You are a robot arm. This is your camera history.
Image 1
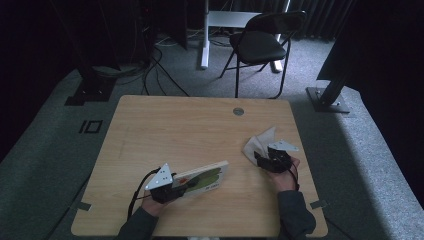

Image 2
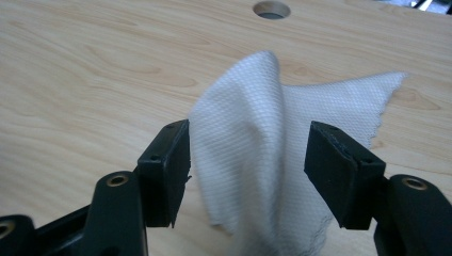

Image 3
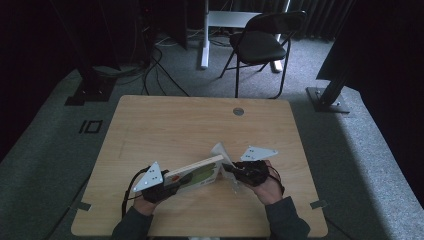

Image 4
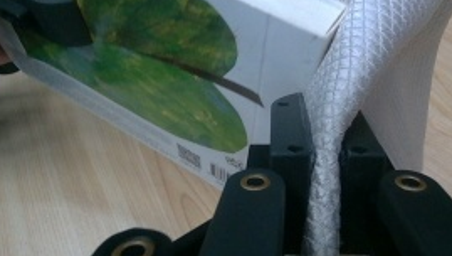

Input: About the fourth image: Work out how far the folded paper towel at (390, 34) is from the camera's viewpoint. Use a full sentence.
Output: The distance between the lens and the folded paper towel at (390, 34) is 83 millimetres.
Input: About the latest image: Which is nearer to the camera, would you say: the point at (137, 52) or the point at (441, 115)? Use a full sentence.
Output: Between the point at (441, 115) and the point at (137, 52), the nearer to the camera turns out to be the point at (137, 52).
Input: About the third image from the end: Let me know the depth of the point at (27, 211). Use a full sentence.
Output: The distance between the lens and the point at (27, 211) is 150 millimetres.
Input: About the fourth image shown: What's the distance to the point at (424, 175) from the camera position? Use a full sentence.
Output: The point at (424, 175) appears at a camera distance of 69 millimetres.
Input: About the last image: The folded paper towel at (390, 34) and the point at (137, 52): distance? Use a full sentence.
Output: The estimated distance from the point at (137, 52) to the folded paper towel at (390, 34) is 99 millimetres.
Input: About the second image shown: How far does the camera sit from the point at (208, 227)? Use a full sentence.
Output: The range from the camera to the point at (208, 227) is 146 millimetres.
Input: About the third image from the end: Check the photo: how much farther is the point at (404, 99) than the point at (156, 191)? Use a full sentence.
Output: From the viewpoint, the point at (404, 99) is farther than the point at (156, 191) by approximately 139 millimetres.
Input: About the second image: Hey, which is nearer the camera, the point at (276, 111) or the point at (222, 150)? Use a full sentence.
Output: The nearer to the camera, of the point at (276, 111) and the point at (222, 150), is the point at (276, 111).
